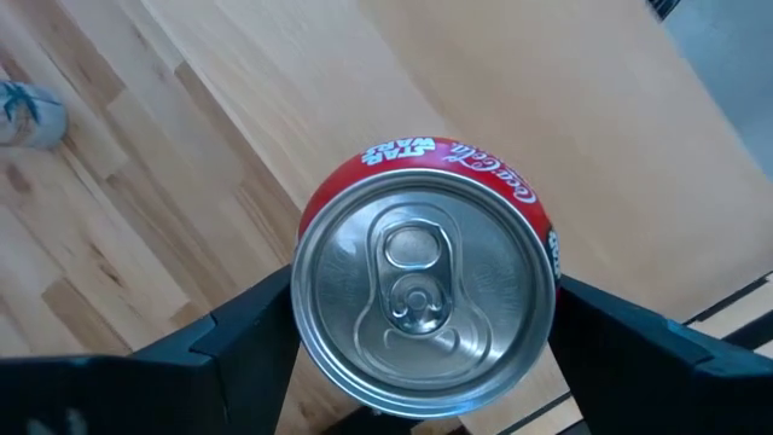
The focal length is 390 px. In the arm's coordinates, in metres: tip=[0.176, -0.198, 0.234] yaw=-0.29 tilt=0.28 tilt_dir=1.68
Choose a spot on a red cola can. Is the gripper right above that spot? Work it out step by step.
Red cola can: pixel (422, 284)
Spot straight below the gripper: (432, 283)
Offset right in the picture ≈ -0.002 m
Offset up in the picture ≈ 0.007 m
Picture right, in the arm's axes = (cos(yaw), sin(yaw)) = (cos(-0.29), sin(-0.29)) = (0.958, -0.286)
Picture up, in the arm's axes = (-sin(yaw), cos(yaw)) = (0.286, 0.958)
Move = offset right × picture right + offset up × picture up = -0.002 × (0.958, -0.286) + 0.007 × (0.286, 0.958) = (0.000, 0.007) m
Goal = tip + move = (0.176, -0.198) + (0.000, 0.007) = (0.176, -0.191) m
Length of the move = √(0.000² + 0.007²) = 0.007 m
Lined up (within 0.02 m)? 0.007 < 0.02, so yes
